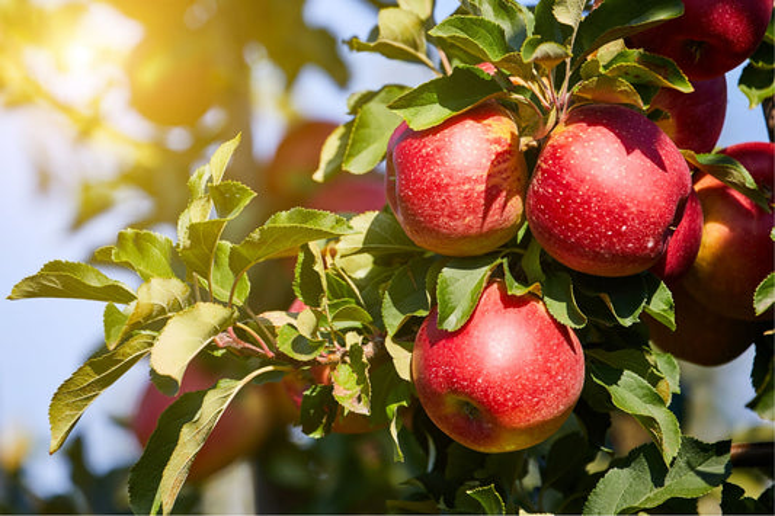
length the red apple @ (735, 237) please
(in centimeters) A rough figure will do.
Answer:
Best guess, 8 centimeters.
I want to know how far the green leaf @ (71, 284) is from the camera. (in centimeters) A rough figure will do.
Answer:
Depth: 51 centimeters.
